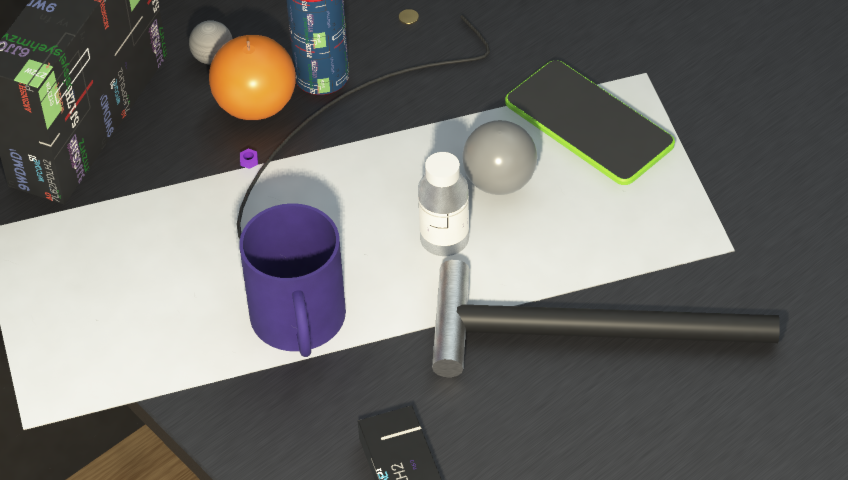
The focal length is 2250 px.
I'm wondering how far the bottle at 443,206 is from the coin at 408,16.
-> 1 foot
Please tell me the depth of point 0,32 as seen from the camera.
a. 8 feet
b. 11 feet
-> a. 8 feet
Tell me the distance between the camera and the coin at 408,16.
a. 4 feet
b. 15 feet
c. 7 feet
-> c. 7 feet
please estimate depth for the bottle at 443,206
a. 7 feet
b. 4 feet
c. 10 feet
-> a. 7 feet
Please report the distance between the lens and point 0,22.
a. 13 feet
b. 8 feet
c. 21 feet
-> b. 8 feet
